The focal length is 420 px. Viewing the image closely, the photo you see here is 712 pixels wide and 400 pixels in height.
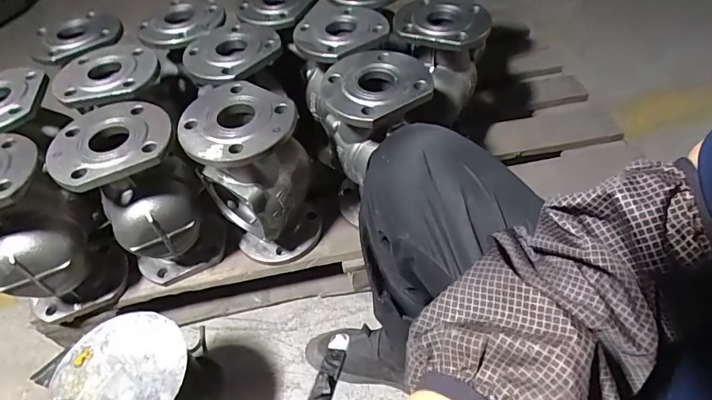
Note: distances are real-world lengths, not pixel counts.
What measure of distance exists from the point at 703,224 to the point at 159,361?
566 millimetres

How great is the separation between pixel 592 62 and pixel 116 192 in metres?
1.16

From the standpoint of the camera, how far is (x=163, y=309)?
2.660 ft

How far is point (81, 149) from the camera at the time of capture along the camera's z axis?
1.762ft

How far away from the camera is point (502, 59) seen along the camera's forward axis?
100.0cm

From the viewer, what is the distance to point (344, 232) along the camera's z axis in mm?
775

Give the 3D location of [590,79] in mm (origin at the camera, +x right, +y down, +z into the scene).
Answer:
(583, -298, 1037)

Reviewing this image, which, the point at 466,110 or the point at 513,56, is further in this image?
the point at 513,56

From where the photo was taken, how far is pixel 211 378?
68.0cm

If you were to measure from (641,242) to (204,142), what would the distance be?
480 mm

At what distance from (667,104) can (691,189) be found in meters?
1.17

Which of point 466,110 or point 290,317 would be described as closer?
point 290,317

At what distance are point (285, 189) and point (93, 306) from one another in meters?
0.38

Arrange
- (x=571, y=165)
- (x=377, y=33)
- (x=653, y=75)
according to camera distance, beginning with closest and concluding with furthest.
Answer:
1. (x=377, y=33)
2. (x=571, y=165)
3. (x=653, y=75)

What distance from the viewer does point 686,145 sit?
1098mm

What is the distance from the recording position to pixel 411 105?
573mm

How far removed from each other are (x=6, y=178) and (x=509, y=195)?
594mm

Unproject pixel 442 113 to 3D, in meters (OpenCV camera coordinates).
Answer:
(0.159, -0.159, 0.768)

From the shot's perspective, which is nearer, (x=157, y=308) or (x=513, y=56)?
(x=157, y=308)

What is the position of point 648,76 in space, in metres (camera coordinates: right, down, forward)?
(0.778, -0.327, 1.110)

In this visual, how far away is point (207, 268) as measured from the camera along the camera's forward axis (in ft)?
2.42

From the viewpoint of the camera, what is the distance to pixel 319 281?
2.750 ft

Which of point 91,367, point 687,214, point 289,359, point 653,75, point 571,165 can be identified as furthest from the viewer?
point 653,75
